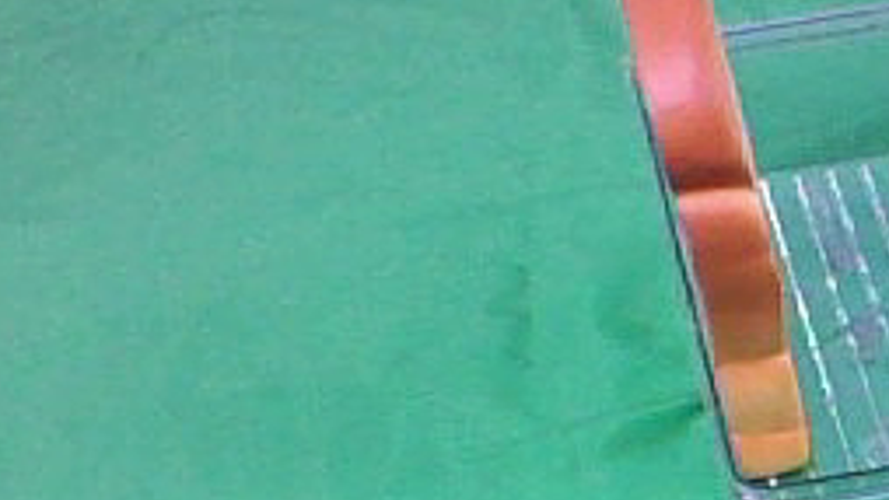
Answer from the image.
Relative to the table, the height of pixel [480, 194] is 0.000 meters.
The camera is 0.360 meters above the table.
